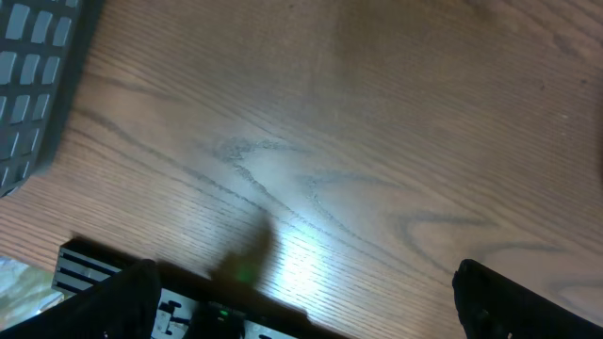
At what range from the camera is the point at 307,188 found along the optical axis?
341mm

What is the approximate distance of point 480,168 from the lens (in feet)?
1.070

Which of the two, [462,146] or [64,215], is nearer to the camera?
[462,146]

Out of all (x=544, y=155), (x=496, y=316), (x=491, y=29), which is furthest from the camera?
(x=544, y=155)

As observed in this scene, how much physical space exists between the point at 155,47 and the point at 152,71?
0.080 ft

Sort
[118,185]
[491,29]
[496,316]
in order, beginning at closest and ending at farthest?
[496,316], [491,29], [118,185]

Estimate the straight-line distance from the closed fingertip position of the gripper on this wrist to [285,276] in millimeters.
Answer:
288

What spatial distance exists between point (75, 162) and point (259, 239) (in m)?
0.228

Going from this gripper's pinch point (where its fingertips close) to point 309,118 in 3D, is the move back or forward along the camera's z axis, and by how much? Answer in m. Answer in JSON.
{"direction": "forward", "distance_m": 0.228}

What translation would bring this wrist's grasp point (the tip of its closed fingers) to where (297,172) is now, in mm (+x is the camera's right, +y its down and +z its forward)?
(-6, -31, 242)

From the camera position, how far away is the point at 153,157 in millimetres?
342

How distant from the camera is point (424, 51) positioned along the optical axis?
30.2 centimetres

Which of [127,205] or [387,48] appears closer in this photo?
[387,48]

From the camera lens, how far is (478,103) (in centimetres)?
31.1

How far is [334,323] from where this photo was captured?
0.379 m

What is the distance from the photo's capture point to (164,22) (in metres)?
0.308

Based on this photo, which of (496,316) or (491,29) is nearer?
(496,316)

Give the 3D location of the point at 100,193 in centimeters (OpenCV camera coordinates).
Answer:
(-23.8, 2.7, 35.4)

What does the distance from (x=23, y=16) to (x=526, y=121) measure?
17.84 inches

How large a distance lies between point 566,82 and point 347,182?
0.788ft

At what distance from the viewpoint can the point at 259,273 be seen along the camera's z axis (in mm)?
368

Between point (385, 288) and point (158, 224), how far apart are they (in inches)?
11.03

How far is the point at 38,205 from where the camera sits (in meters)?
0.361

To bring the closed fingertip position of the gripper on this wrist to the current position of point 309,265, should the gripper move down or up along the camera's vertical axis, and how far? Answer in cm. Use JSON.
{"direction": "down", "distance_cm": 7.8}

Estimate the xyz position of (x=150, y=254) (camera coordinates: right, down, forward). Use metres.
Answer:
(-0.186, 0.103, 0.369)

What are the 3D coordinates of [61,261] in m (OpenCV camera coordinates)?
(-0.285, 0.107, 0.355)

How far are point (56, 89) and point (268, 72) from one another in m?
0.210
